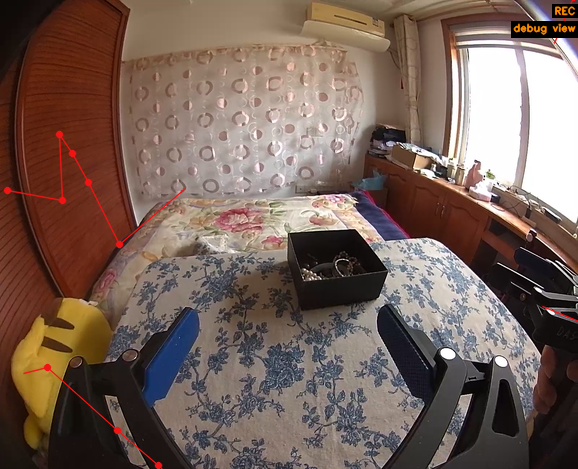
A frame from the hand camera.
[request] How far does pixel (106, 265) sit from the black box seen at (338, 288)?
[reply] approximately 104.3 cm
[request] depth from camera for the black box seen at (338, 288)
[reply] approximately 29.5 cm
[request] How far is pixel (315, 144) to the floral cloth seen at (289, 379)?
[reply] approximately 213.6 cm
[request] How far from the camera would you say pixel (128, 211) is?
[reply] approximately 105.7 cm
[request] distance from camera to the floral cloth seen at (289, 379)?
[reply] approximately 21.8 cm
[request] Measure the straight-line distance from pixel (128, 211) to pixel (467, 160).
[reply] approximately 264.7 cm
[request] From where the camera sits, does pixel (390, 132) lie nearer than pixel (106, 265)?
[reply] no
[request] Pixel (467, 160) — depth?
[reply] approximately 140.9 cm
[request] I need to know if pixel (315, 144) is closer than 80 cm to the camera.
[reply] no
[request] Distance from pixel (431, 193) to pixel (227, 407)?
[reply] approximately 172.9 cm
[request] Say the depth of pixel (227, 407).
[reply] approximately 18.3 cm
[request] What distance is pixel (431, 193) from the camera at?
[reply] approximately 137.2 cm
